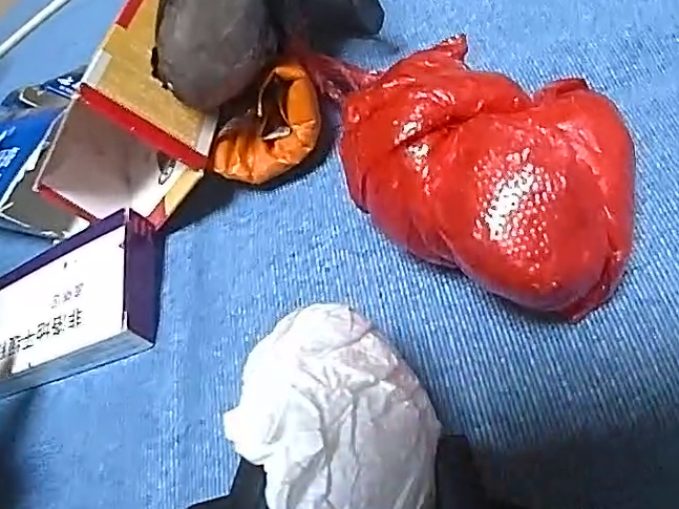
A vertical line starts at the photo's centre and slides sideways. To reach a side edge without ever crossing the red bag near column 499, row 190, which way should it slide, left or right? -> left
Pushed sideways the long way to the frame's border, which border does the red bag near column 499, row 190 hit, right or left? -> left
